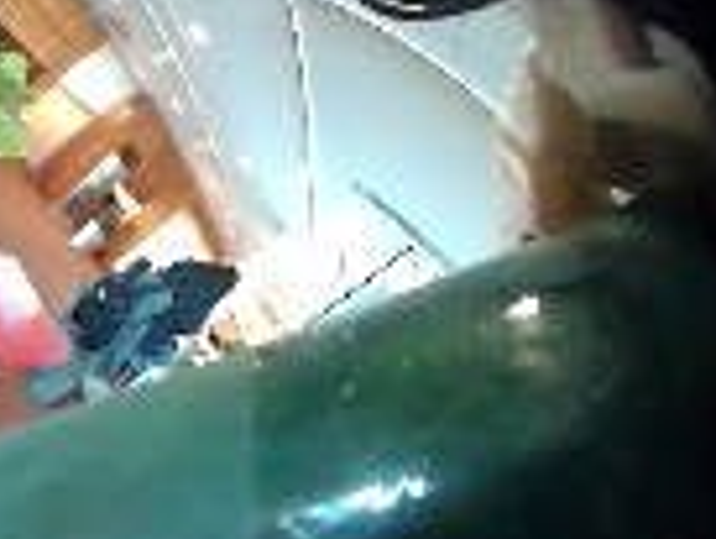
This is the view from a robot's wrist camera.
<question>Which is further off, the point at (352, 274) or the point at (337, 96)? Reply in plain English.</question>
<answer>I'd go with the point at (352, 274).</answer>
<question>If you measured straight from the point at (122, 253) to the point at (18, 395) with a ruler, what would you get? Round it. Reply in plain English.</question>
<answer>It comes to 454 cm.</answer>
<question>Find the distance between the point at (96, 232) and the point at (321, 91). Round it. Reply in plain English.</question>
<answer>Around 445 cm, point to point.</answer>
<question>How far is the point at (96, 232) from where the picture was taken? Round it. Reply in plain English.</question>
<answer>Around 553 cm.</answer>
